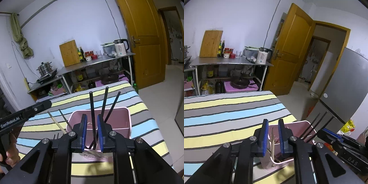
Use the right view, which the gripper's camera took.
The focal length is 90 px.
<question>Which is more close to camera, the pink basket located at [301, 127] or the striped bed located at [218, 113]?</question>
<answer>pink basket</answer>
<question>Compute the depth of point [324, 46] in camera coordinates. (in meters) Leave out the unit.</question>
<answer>2.512</answer>
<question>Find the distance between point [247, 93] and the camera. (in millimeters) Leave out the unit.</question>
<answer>530</answer>
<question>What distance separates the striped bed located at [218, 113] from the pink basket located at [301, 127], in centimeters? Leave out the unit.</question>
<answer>35.1</answer>
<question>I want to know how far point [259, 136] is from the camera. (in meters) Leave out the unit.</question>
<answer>0.080</answer>
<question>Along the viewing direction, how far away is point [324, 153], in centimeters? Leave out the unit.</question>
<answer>4.9</answer>
